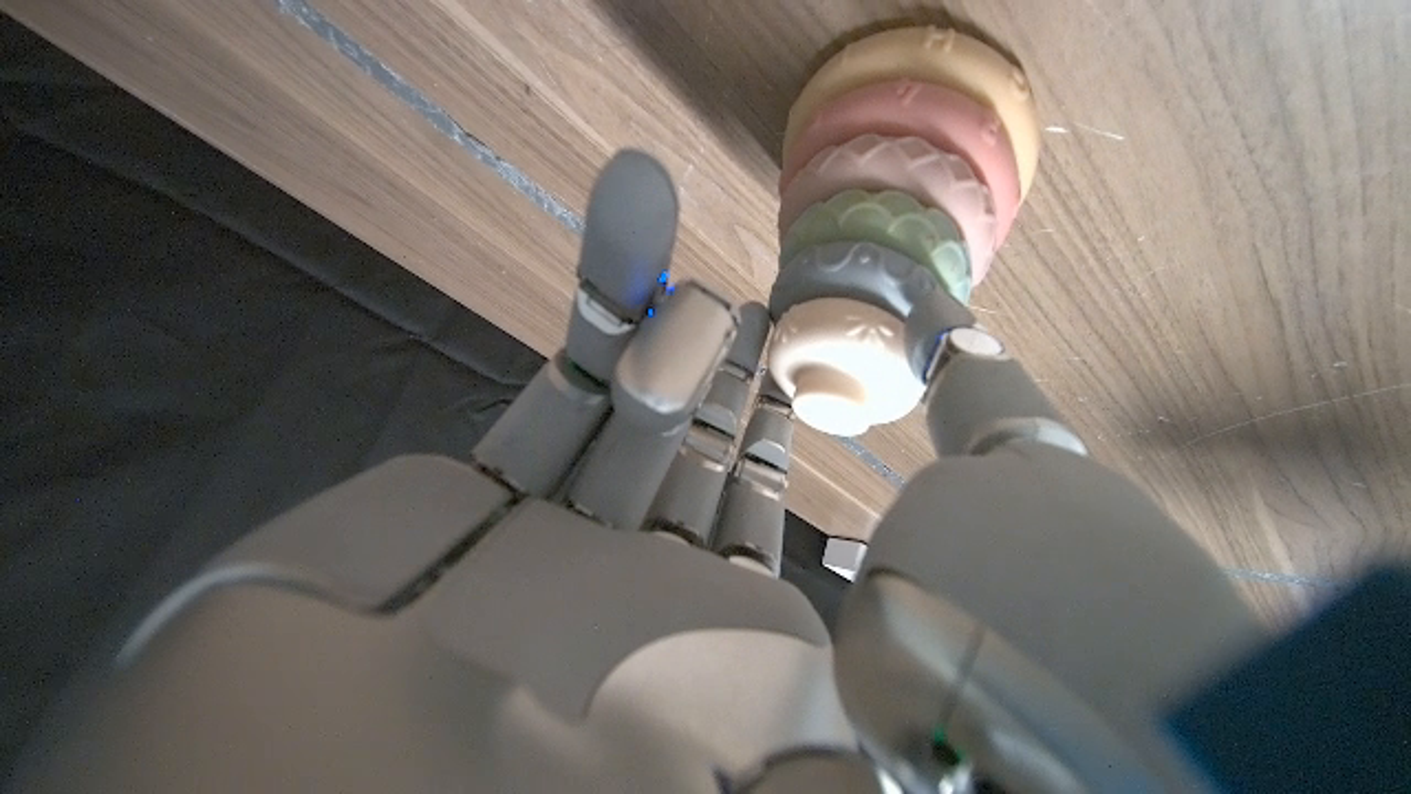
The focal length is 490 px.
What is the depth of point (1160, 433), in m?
0.282
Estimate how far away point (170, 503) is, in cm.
36.9
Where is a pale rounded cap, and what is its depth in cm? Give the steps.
Pixel: (841, 367)
Edge pixels: (819, 299), (864, 431)
Apparent size = sqrt((864 - 819)^2 + (431 - 299)^2) = 139 px
True size: about 3.8 cm
Depth = focal length * true size / apparent size = 490 * 3.8 / 139 = 13.4 cm
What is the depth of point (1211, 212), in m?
0.172
